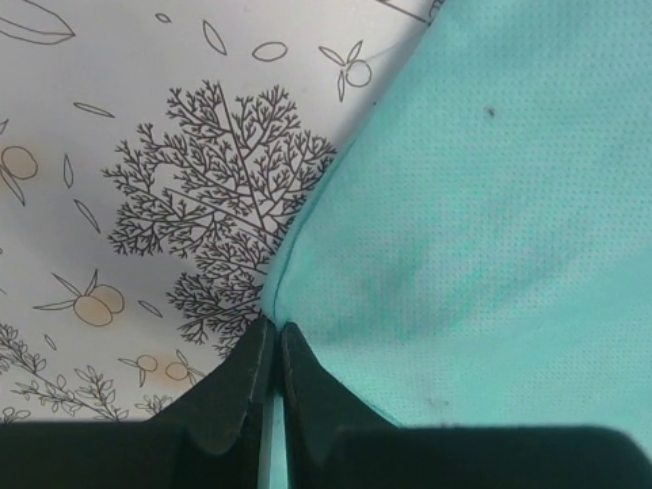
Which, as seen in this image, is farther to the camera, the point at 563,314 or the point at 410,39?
the point at 563,314

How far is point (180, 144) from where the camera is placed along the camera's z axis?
12.3cm

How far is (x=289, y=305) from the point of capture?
0.147 m

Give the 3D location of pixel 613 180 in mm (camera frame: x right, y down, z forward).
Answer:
(69, -15, 135)

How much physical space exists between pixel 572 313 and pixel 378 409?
0.062m

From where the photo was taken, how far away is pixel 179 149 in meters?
0.124

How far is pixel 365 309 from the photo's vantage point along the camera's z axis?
149 millimetres

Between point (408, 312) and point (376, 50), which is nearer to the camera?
point (376, 50)

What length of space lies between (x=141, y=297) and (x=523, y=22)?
0.113 m

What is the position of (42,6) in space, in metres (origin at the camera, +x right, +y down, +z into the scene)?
(-0.059, -0.050, 0.107)

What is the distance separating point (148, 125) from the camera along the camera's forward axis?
120 millimetres

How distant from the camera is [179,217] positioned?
0.430 feet

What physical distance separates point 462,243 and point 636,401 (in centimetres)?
8.5

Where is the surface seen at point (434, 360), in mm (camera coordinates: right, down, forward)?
(32, 34, 158)

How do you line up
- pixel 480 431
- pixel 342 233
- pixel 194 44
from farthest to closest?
pixel 342 233
pixel 194 44
pixel 480 431

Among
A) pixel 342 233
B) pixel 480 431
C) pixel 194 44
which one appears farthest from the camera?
pixel 342 233

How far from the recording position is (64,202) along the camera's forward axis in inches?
4.98

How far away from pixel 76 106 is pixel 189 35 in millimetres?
30

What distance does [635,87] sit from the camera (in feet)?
0.413

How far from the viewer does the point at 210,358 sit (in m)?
0.152

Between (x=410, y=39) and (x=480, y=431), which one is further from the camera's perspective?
(x=410, y=39)

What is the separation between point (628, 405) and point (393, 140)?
11.8cm

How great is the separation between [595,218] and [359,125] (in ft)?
0.211
